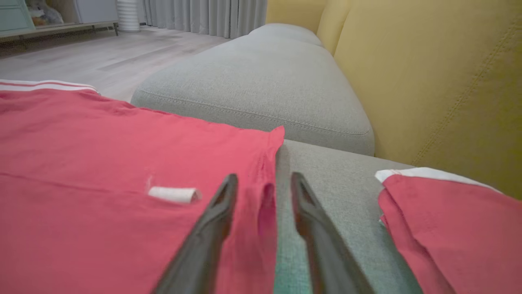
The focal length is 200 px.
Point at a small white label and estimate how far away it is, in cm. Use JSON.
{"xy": [173, 195], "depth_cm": 14.0}
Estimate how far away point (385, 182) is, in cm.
15.4
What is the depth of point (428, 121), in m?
0.35
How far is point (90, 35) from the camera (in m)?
2.17
